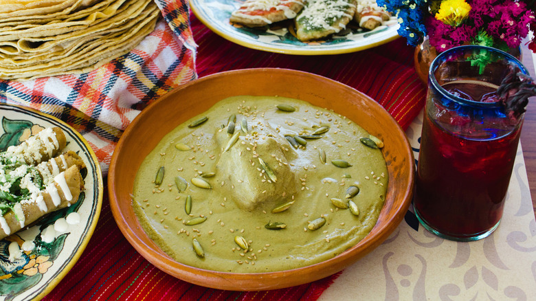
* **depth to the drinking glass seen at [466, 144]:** 44.9cm
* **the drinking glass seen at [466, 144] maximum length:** 13.3cm
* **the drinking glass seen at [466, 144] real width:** 6.6cm
